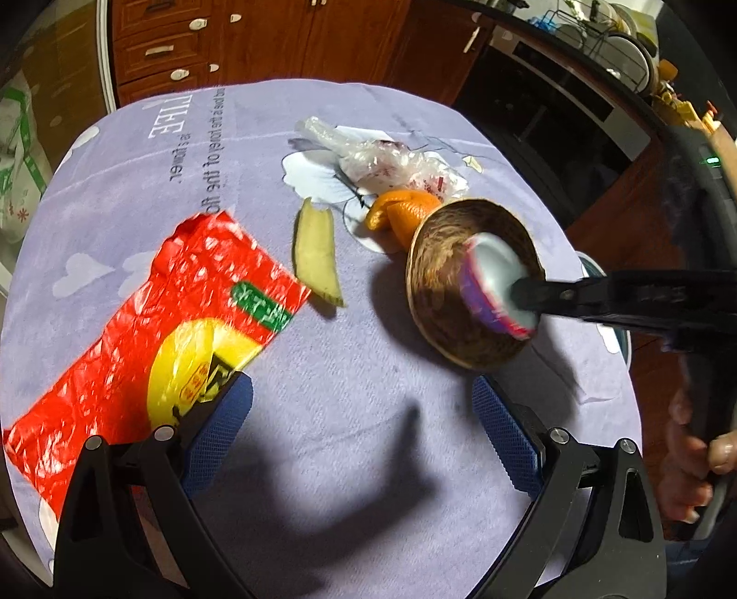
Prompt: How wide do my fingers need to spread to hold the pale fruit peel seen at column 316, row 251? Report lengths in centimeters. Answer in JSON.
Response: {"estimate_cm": 2.7}

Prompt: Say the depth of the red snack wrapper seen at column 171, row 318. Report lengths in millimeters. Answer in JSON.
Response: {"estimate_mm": 125}

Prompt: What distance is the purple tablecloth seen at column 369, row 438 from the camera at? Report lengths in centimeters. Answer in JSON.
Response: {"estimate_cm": 13.3}

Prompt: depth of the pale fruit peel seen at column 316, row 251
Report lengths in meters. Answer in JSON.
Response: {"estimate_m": 0.171}

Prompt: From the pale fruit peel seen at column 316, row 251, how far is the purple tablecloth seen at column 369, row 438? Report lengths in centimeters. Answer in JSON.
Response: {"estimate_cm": 11.2}

